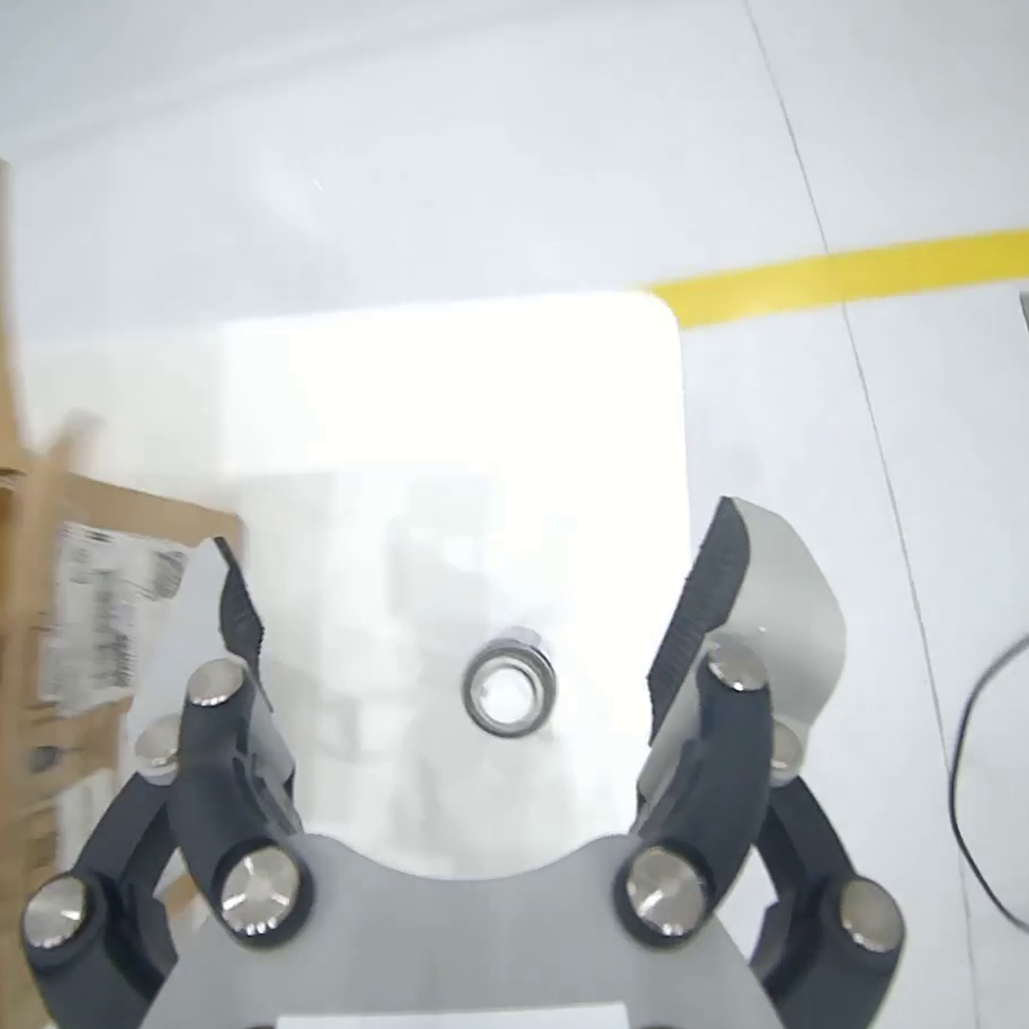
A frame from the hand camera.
Q1. Would you mind estimating how wide the table bushing near 513,695 is?
A1. 41 millimeters.

